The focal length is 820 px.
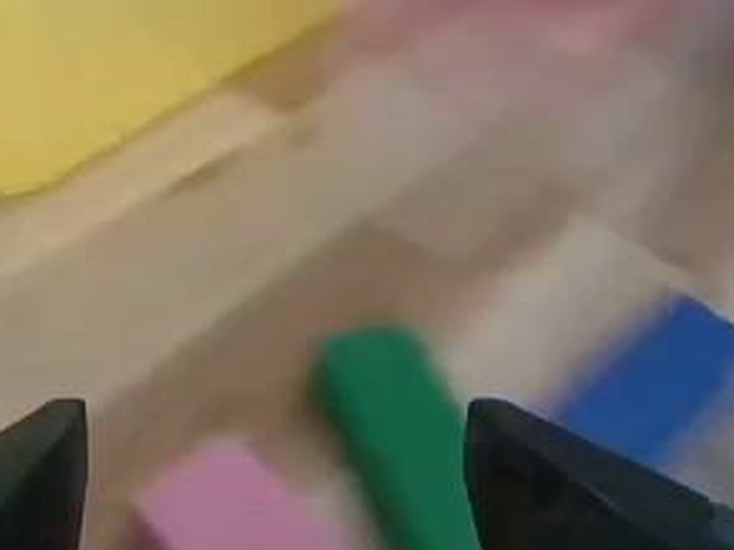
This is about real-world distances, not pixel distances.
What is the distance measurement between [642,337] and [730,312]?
50 mm

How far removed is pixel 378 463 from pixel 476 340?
0.054m

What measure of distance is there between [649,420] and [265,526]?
0.268 feet

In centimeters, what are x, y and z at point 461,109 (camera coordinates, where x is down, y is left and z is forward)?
(-5.4, -2.9, 28.0)

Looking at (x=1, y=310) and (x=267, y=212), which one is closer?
(x=1, y=310)

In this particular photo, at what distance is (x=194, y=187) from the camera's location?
224mm

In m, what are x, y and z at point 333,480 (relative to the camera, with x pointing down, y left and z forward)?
(0.042, 0.007, 0.168)

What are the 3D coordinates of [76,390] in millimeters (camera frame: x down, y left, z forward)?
(25, 63, 168)

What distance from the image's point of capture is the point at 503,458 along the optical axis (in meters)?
0.098

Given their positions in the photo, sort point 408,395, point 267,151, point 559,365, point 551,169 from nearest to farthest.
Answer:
point 408,395 < point 559,365 < point 267,151 < point 551,169

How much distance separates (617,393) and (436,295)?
51mm

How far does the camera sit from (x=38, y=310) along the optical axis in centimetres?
18.1

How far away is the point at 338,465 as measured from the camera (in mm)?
171

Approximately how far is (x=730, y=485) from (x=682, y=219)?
0.305 ft

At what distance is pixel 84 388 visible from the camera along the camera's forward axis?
0.169 m

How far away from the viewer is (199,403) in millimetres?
174

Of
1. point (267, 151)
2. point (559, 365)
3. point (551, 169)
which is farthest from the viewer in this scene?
point (551, 169)

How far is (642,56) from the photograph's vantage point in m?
0.332

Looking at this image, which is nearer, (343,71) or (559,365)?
(559,365)

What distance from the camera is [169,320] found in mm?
188

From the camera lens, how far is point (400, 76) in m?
0.288

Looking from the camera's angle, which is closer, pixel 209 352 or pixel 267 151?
pixel 209 352

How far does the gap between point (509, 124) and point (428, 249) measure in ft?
0.241
